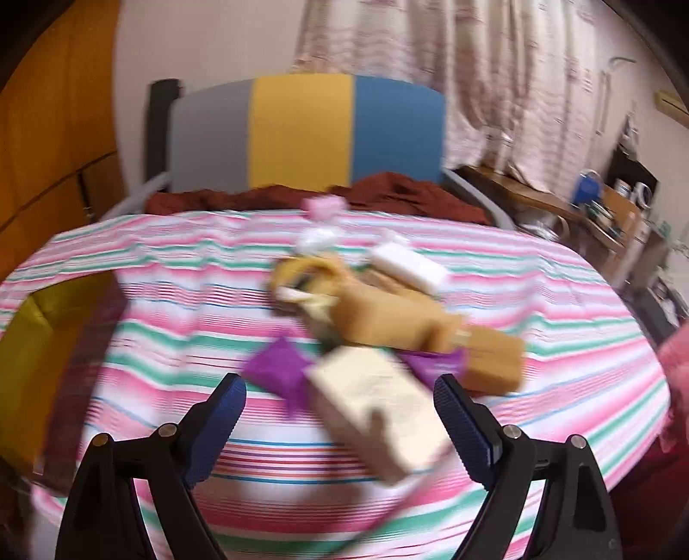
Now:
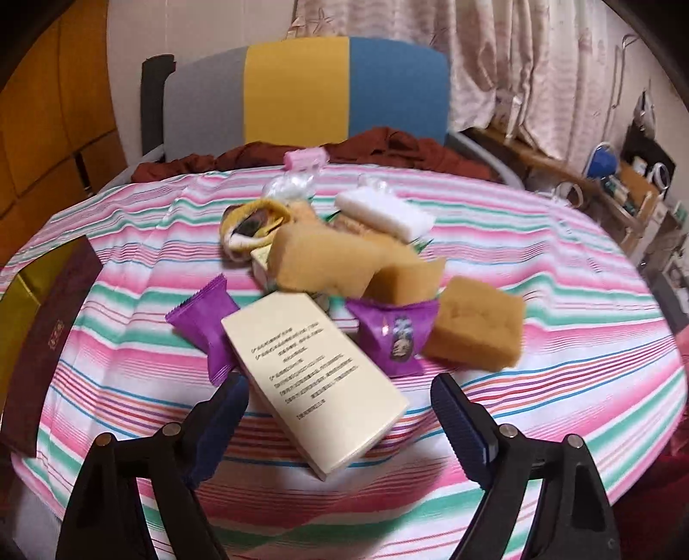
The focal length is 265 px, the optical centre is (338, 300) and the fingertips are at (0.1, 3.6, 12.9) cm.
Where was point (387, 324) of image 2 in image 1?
[434, 368]
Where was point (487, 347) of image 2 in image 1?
[497, 378]
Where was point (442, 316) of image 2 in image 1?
[466, 358]
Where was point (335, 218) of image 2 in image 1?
[366, 271]
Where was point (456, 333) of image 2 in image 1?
[477, 370]
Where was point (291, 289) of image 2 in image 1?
[356, 343]
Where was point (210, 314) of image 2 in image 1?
[286, 363]
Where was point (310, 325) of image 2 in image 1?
[383, 374]
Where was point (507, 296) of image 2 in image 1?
[510, 336]
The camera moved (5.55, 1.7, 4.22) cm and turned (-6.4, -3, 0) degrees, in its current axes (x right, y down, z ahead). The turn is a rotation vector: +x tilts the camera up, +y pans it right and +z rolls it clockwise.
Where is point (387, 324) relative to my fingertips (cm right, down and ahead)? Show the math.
Match in image 1: (434, 368)
Lens distortion: too large to triangulate
Depth by eye ≈ 14.3 cm
Right of the camera = (x - centre x) · depth / focal length = (387 - 338) · 14.3 / 265 = 2.6 cm
Down from the camera = (y - centre y) · depth / focal length = (324 - 300) · 14.3 / 265 = 1.3 cm
Offset = (right, down, depth) - fingertips = (2.6, 1.3, 14.3) - (0.1, 3.6, 12.9) = (2.5, -2.3, 1.4) cm
Between the fingers? no
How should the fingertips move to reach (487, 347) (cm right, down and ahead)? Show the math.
Match in image 1: (497, 378)
Lens distortion: too large to triangulate
Depth by eye ≈ 14.5 cm
Right of the camera ≈ 9.3 cm
Down from the camera ≈ 2.9 cm
Offset = (right, down, depth) - fingertips = (9.3, 2.9, 14.5) - (0.1, 3.6, 12.9) = (9.2, -0.7, 1.6) cm
Between the fingers? no
